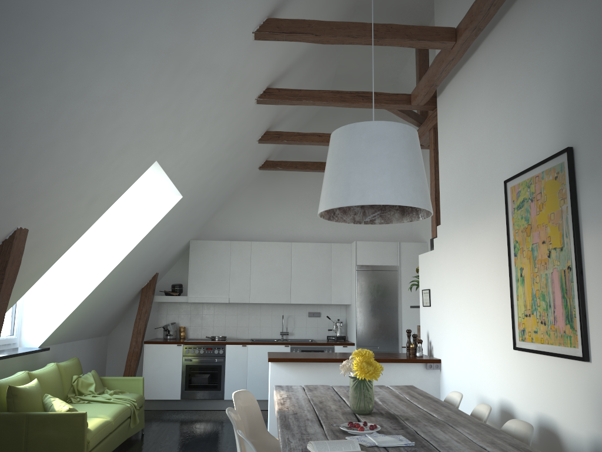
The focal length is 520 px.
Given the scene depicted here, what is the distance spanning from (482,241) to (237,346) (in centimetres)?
415

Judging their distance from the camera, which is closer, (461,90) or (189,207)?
(461,90)

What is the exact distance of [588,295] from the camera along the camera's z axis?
279 cm

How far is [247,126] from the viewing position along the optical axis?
584 cm

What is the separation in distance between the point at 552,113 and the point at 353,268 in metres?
4.71

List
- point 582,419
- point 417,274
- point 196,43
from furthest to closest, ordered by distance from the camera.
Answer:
point 417,274, point 196,43, point 582,419

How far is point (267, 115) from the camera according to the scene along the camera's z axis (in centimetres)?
619

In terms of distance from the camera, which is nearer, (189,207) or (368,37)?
(368,37)

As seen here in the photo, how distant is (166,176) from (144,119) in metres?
1.30

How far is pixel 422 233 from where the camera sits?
789 centimetres

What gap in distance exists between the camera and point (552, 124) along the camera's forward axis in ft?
10.4

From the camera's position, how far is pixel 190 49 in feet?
11.2

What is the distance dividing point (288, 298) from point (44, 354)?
3.32 meters

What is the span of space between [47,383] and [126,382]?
121 centimetres

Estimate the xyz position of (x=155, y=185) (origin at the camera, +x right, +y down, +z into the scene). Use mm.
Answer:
(-1456, -409, 5215)

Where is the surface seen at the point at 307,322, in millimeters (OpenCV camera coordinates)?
(96, 1489, 8074)

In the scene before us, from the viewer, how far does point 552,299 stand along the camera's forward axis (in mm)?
3091

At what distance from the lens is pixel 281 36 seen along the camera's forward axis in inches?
161

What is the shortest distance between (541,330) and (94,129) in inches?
118

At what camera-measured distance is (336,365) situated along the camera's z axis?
504 centimetres

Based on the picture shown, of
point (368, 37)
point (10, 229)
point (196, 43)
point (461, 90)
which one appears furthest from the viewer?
point (461, 90)

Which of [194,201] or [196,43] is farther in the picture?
[194,201]

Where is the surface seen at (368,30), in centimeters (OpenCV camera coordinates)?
(54, -154, 411)
